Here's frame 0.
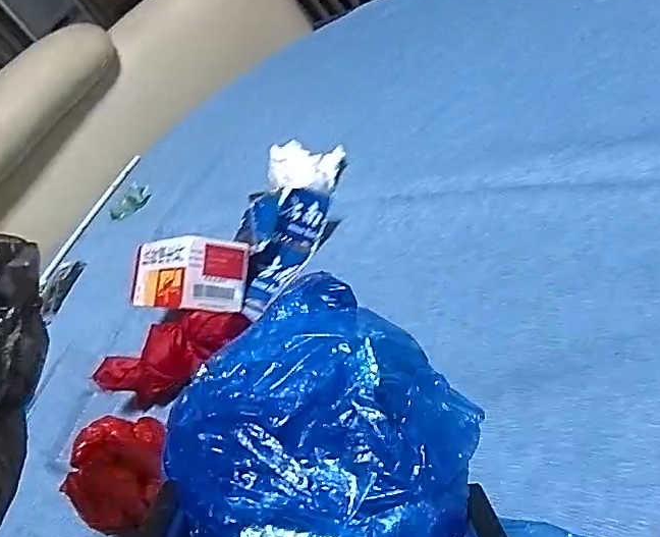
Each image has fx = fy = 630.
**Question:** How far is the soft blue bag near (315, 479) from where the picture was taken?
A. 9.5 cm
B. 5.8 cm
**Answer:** A. 9.5 cm

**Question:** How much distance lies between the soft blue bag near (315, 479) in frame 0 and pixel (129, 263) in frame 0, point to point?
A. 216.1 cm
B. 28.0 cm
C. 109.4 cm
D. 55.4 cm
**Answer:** D. 55.4 cm

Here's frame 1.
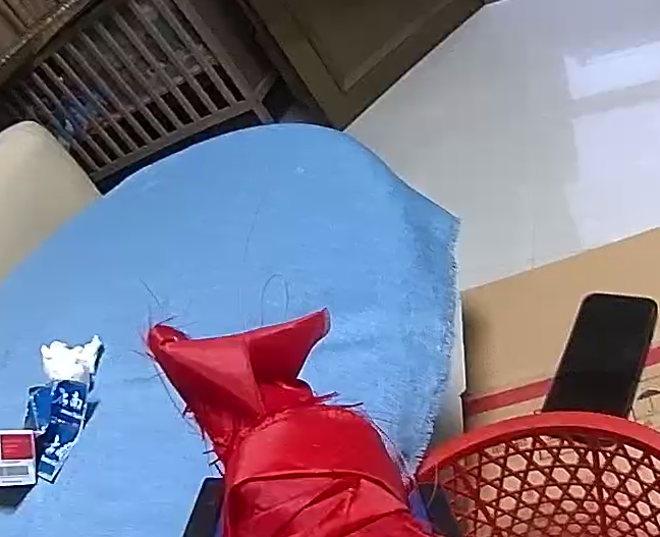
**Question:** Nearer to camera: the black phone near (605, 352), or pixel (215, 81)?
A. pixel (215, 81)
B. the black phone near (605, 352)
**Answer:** B. the black phone near (605, 352)

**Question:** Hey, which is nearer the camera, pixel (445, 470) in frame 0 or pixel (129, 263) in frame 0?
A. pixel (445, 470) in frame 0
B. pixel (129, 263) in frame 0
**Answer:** A. pixel (445, 470) in frame 0

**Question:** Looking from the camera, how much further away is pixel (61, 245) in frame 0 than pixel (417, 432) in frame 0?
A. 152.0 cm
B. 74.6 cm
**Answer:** B. 74.6 cm

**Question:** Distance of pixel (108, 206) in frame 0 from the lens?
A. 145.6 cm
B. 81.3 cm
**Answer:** B. 81.3 cm

